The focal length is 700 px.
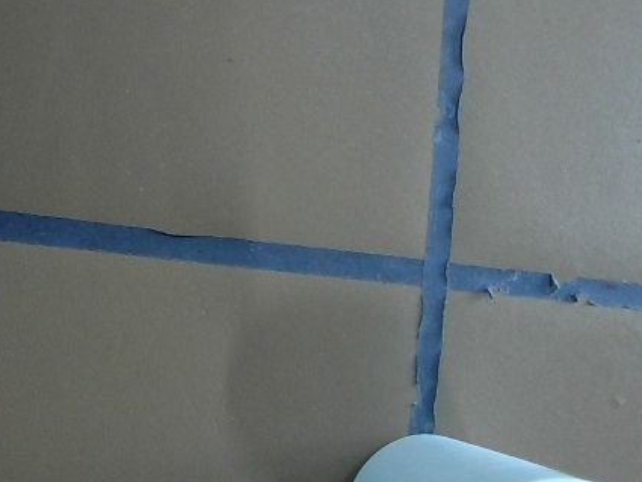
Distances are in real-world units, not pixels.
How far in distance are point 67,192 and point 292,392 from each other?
0.337ft

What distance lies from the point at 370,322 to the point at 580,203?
96 millimetres

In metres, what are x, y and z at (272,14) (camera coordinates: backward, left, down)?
(-0.245, 0.017, -0.080)

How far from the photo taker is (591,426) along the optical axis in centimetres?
27.9

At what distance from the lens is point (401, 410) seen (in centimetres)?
25.9

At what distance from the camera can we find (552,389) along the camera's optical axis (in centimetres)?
27.4

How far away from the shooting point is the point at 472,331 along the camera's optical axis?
10.46 inches

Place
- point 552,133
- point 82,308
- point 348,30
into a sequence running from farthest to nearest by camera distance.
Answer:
point 552,133 > point 348,30 > point 82,308

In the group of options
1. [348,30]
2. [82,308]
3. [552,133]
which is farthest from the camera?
[552,133]

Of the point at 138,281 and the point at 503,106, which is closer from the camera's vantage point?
the point at 138,281

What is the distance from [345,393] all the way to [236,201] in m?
0.078

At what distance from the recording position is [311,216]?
0.249 m

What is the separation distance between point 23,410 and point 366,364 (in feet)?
0.384

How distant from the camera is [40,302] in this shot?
0.225 m

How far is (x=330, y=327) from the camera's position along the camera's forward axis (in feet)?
0.824

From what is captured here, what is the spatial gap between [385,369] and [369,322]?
1.8cm

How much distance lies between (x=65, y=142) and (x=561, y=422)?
0.208 meters

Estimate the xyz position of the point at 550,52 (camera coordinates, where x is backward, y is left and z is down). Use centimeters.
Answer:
(-27.4, -8.8, -7.3)

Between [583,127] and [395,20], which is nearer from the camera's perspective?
[395,20]

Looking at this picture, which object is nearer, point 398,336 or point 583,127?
point 398,336

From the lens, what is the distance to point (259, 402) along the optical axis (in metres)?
0.245

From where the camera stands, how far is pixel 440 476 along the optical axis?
20.5 centimetres

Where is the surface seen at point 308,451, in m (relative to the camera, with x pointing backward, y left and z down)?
(-0.249, 0.004, 0.073)
